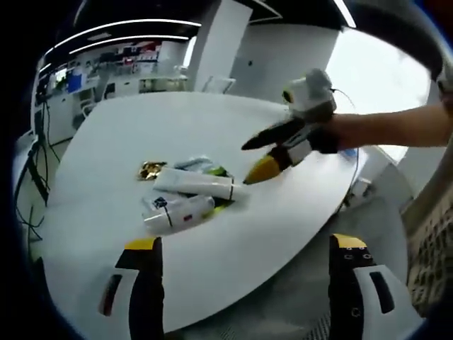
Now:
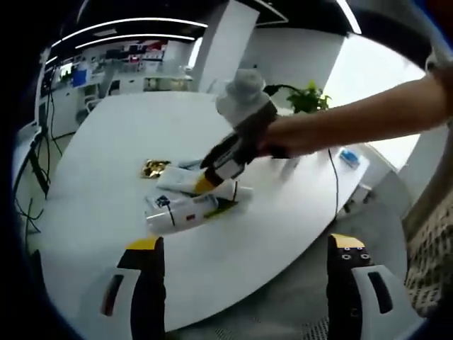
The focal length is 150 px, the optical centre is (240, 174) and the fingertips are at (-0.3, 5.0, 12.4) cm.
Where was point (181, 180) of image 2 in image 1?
[178, 181]
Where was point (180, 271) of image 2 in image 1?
[179, 271]
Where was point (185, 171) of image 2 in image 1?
[181, 172]
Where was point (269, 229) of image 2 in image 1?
[267, 226]
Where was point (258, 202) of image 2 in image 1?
[256, 201]
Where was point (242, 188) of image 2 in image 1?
[238, 187]
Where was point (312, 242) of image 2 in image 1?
[313, 236]
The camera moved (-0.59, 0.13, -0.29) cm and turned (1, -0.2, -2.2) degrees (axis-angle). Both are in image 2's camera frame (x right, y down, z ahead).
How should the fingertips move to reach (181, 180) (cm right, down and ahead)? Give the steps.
In image 1: (178, 181)
Lens distortion: small
With the camera's turn undone = (178, 181) rotated by (-1, 0.2, 2.2) degrees = (178, 181)
Disparity in x = 178 - 181 = -3 px, too small to triangulate
Estimated depth: about 27.4 cm
Right of the camera: about -11.5 cm
Down from the camera: about 1.3 cm
From the fingertips = (right, down, depth) - fingertips = (-11.5, 1.3, 27.4) - (-0.3, 5.0, 12.4) = (-11.2, -3.7, 15.0) cm
Between the fingers? no
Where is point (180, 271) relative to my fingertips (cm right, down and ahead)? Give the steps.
In image 1: (179, 271)
Lens distortion: too large to triangulate
Estimated depth: about 16.4 cm
Right of the camera: about -8.5 cm
Down from the camera: about 13.6 cm
From the fingertips = (right, down, depth) - fingertips = (-8.5, 13.6, 16.4) - (-0.3, 5.0, 12.4) = (-8.2, 8.6, 4.0) cm
Between the fingers? no
